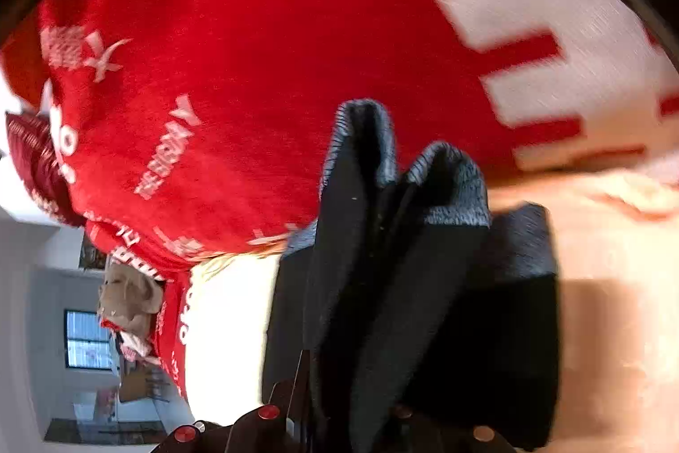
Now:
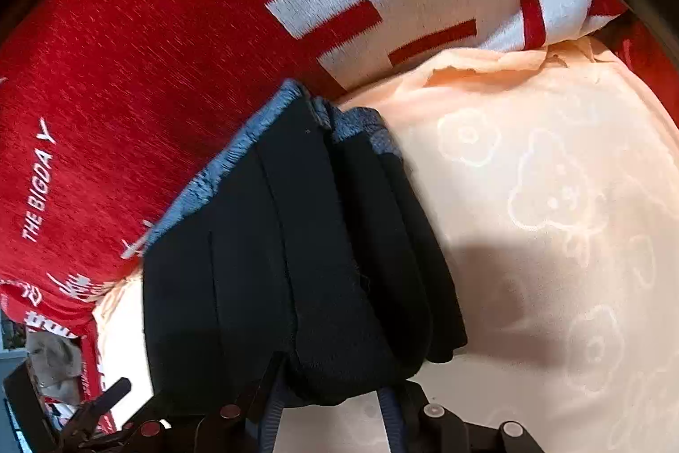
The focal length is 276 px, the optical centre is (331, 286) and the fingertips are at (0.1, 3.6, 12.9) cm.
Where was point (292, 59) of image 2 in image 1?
[493, 140]
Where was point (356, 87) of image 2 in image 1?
[533, 172]
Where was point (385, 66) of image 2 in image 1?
[562, 163]
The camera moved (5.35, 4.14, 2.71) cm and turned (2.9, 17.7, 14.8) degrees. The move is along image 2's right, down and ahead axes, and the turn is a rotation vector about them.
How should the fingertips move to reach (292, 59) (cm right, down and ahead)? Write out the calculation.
Match in image 1: (493, 140)
Lens distortion: too large to triangulate
Depth by eye ≈ 12.8 cm
Right of the camera ≈ -2.5 cm
Down from the camera ≈ -14.3 cm
Offset = (right, down, depth) − fingertips = (-2.5, -14.3, 12.8) − (0.1, 3.6, 12.9) = (-2.6, -17.9, -0.1) cm
Would closing now pinch that exact spot? no
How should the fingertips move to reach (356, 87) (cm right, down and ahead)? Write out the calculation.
Match in image 1: (533, 172)
Lens distortion: noticeable, but triangulation still works here
Without the rotation = (533, 172) rotated by (-2.9, -17.7, -14.8) degrees = (395, 172)
Shift in y = 172 − 87 = 85 px
Pixels from centre = 172 − 286 = -114 px
Depth = (focal length × move down − pixels from centre × move ahead) / shift = (276 × 4.14 − (-114) × 2.71) / 85 = (1142.64 − (-308.94)) / 85 = 1451.58 / 85 = 17.1 cm
Right of the camera ≈ 2.0 cm
Down from the camera ≈ -15.3 cm
Offset = (right, down, depth) − fingertips = (2.0, -15.3, 17.1) − (0.1, 3.6, 12.9) = (1.9, -18.9, 4.2) cm
Would closing now pinch that exact spot? no
